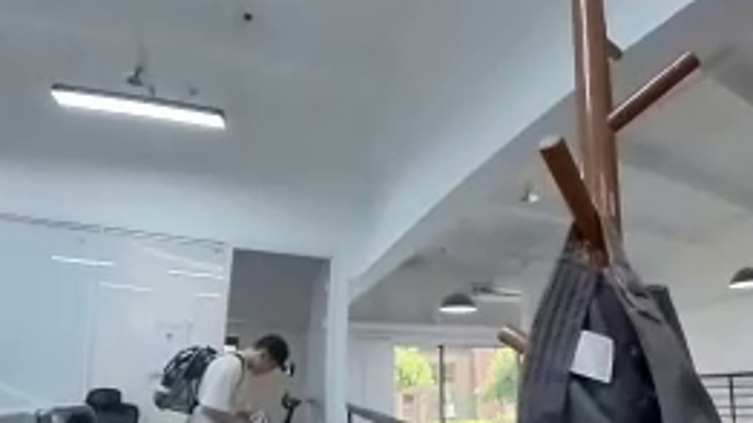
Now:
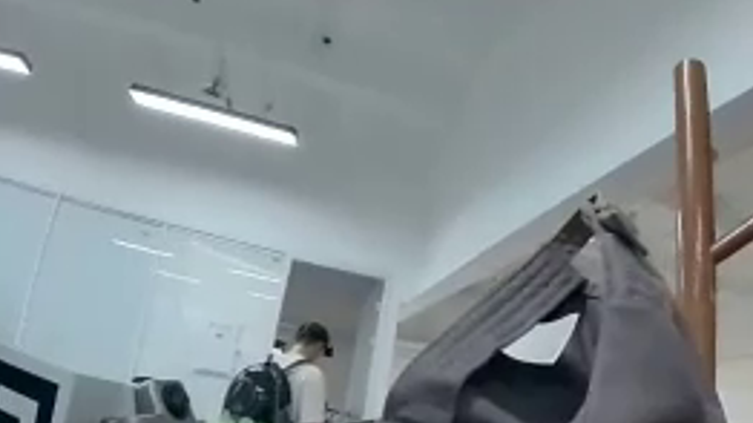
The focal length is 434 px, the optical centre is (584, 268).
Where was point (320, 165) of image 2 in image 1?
[251, 147]
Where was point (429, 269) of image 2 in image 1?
[373, 241]
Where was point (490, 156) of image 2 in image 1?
[423, 119]
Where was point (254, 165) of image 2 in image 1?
[184, 154]
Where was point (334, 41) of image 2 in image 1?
[256, 16]
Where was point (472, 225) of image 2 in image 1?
[412, 190]
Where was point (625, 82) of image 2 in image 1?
[550, 27]
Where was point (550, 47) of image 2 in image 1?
[475, 2]
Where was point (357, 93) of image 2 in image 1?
[283, 69]
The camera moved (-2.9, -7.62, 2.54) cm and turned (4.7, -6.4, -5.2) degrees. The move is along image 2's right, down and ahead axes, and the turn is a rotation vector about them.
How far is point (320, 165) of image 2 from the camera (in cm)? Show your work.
Match in image 1: (251, 147)
Lens distortion: too large to triangulate
Estimated depth ≈ 357.8 cm
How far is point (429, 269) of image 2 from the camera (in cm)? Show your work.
Match in image 1: (373, 241)
Lens distortion: too large to triangulate
Estimated depth ≈ 329.0 cm
